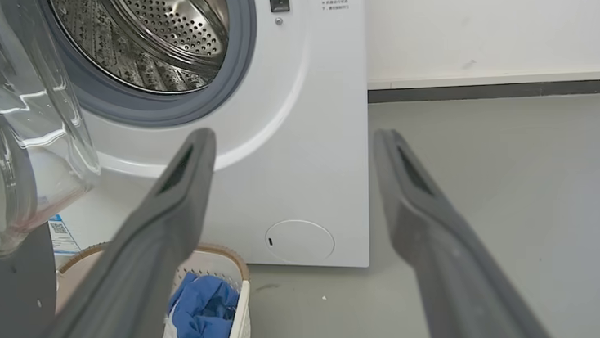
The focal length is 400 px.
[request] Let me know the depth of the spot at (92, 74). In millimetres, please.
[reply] About 596mm from the camera.
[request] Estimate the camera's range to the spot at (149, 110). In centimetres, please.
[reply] I'd say 57.6cm.
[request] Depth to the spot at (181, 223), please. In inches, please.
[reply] 3.5in, roughly.
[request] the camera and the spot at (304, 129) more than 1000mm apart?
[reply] no
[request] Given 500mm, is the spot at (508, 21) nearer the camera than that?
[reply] no
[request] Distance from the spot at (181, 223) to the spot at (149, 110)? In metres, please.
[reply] It comes to 0.535m.
